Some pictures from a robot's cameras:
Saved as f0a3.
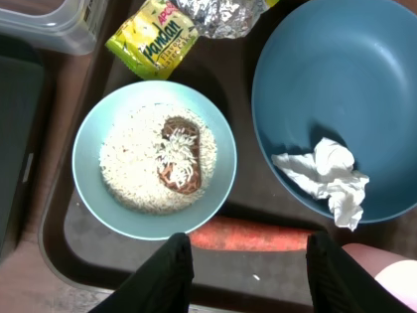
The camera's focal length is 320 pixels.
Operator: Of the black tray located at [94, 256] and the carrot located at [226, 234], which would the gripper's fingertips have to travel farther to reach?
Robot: the black tray
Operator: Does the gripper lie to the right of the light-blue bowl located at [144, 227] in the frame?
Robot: yes
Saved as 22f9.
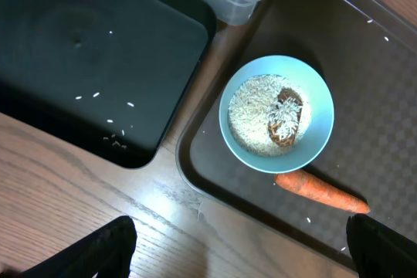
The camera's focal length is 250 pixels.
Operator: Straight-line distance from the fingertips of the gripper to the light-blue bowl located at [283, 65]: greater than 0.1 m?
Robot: yes
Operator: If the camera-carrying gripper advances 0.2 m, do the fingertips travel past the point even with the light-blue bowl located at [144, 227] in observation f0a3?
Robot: yes
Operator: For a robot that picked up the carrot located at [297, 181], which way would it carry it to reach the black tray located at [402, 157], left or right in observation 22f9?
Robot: right
